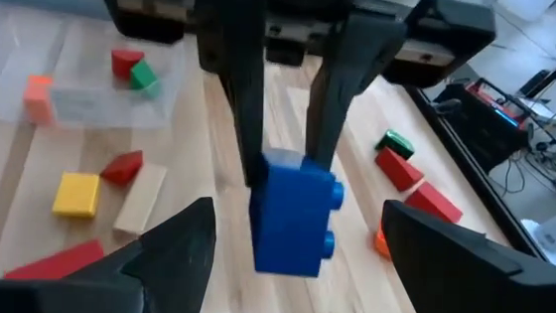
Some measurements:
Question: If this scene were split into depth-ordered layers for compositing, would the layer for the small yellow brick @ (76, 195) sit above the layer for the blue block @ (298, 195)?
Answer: no

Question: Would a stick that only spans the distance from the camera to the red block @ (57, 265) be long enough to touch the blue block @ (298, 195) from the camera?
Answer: yes

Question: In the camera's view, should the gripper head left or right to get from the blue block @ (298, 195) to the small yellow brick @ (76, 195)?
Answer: left

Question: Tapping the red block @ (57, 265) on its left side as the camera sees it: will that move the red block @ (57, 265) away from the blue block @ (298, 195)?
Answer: no

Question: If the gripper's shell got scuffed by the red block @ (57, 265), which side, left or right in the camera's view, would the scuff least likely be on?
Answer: right

